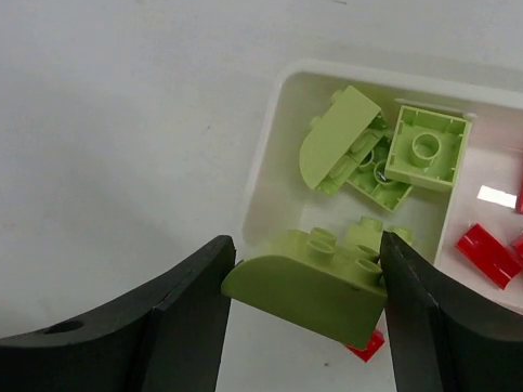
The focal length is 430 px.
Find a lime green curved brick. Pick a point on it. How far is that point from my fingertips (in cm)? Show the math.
Where the fingertips would meet: pixel (307, 243), depth: about 14.9 cm
Lime green curved brick: pixel (343, 135), depth: about 19.0 cm
Forward = object depth - fingertip depth = 19.0 - 14.9 = 4.1 cm
Right of the fingertips: about 1.5 cm
Down from the fingertips: about -4.2 cm
Straight-line distance = sqrt(forward^2 + right^2 + down^2) = sqrt(4.1^2 + 1.5^2 + (-4.2)^2) = 6.1 cm
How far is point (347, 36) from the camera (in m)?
0.259
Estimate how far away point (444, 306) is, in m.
0.083
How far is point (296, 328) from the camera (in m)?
0.248
